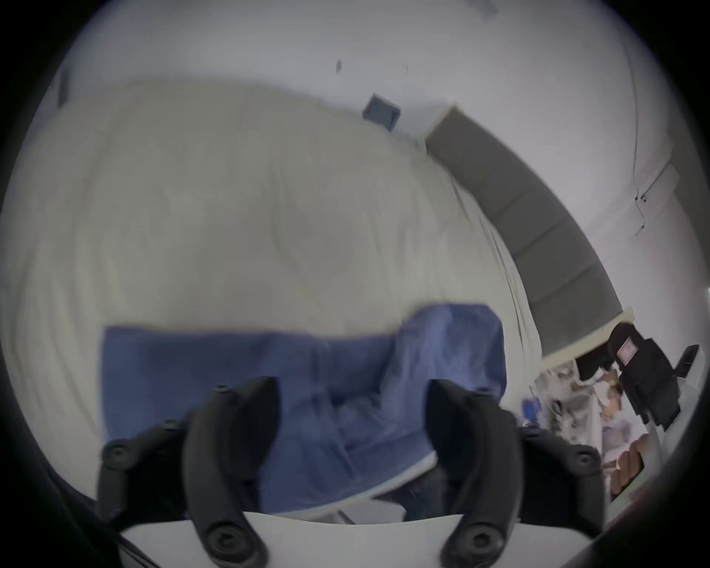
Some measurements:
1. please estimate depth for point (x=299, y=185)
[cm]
28.8 cm
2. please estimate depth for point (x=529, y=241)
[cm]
50.3 cm
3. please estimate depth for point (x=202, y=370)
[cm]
12.7 cm
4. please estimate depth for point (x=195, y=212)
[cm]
18.6 cm
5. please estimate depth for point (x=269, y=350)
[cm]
16.2 cm
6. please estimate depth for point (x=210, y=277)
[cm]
17.2 cm
